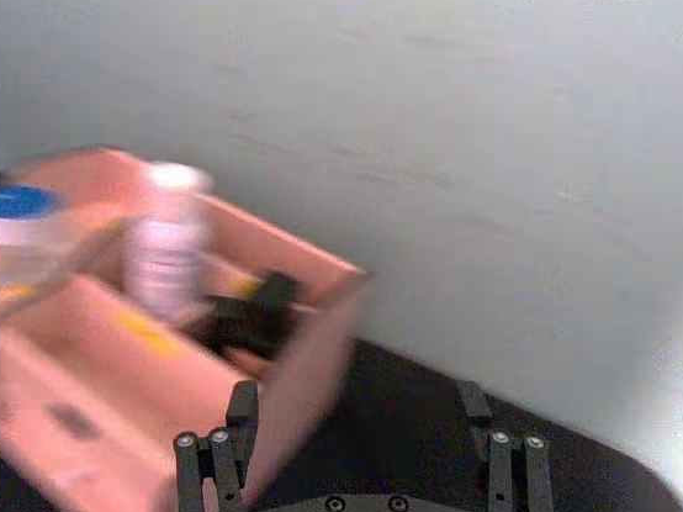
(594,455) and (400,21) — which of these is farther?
(594,455)

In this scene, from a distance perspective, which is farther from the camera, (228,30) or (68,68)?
(68,68)

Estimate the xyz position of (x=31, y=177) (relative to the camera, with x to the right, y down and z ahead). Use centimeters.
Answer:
(-25.2, -6.4, 38.5)

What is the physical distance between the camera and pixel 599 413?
1.447ft

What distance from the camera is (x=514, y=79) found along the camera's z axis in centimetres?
35.5

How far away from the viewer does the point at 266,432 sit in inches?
11.94

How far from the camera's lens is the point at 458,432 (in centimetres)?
42.0

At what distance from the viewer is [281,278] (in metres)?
0.301

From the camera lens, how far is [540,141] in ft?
1.203

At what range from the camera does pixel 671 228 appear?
0.358 meters

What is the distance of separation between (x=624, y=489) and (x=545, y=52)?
355 mm

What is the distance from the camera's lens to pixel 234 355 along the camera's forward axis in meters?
0.303

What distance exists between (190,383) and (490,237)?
10.38 inches

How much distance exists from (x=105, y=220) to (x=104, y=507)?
242 mm

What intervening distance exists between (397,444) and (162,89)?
0.399 metres

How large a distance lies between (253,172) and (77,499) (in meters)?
0.303

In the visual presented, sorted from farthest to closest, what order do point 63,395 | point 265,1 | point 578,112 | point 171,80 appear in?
1. point 171,80
2. point 265,1
3. point 578,112
4. point 63,395

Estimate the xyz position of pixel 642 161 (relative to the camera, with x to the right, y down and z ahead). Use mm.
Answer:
(216, -68, 346)

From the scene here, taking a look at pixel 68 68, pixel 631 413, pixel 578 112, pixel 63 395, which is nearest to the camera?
pixel 63 395

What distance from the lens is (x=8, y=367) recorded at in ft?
0.967

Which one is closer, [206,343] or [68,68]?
[206,343]

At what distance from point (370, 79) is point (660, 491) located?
1.373 ft

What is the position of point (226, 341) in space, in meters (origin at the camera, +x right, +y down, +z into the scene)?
(-0.073, 0.053, 0.306)
